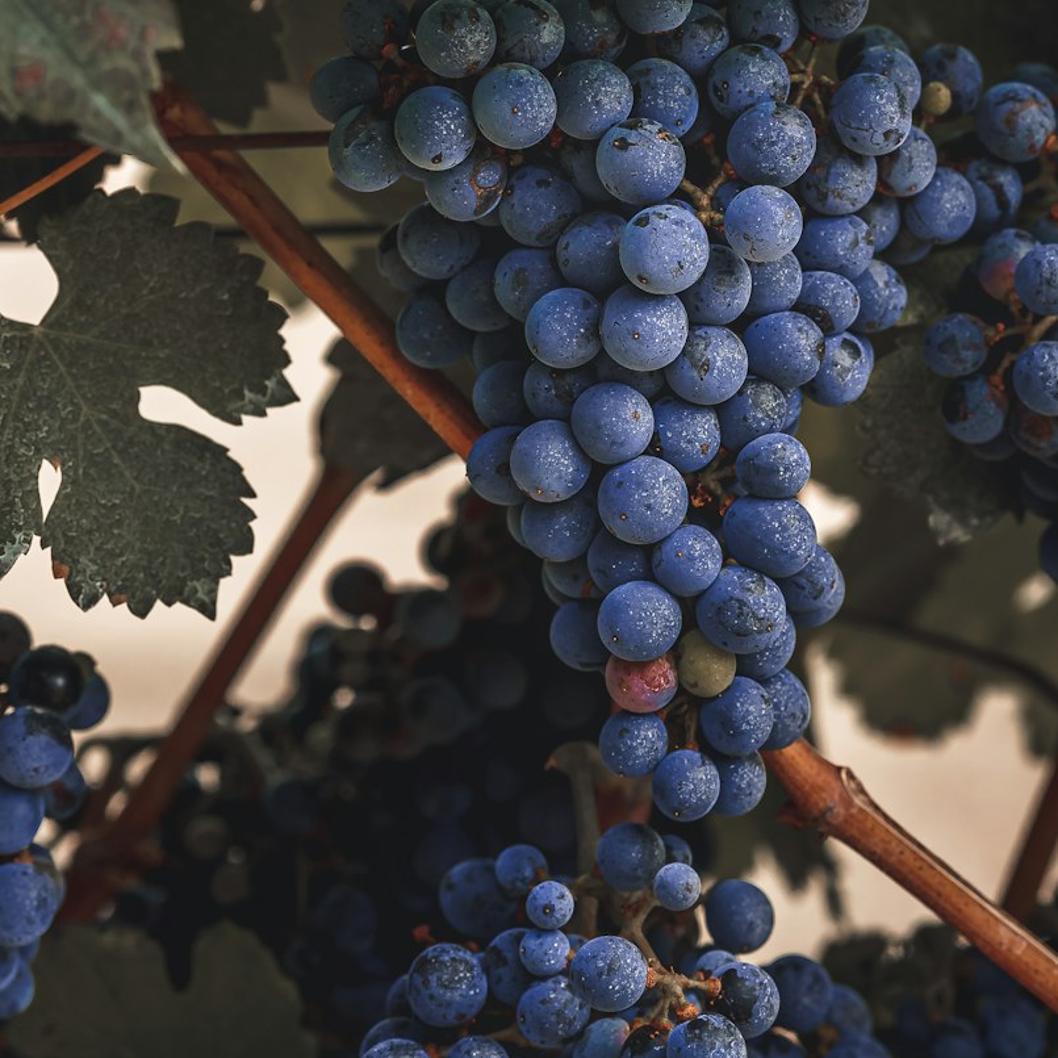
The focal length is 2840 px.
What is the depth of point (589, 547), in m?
0.540
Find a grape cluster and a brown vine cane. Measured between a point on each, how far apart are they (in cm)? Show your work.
Grape cluster: at (651, 299), depth ≈ 53.0 cm
Brown vine cane: at (201, 706), depth ≈ 70.1 cm
Offset in the image plane ≈ 14.4 cm
Depth offset = 70.1 - 53.0 = 17.1 cm
Distance = sqrt(offset in the image plane^2 + depth offset^2) = sqrt(14.4^2 + 17.1^2) = 22.4 cm
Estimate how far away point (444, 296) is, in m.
0.558
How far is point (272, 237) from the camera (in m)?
0.574
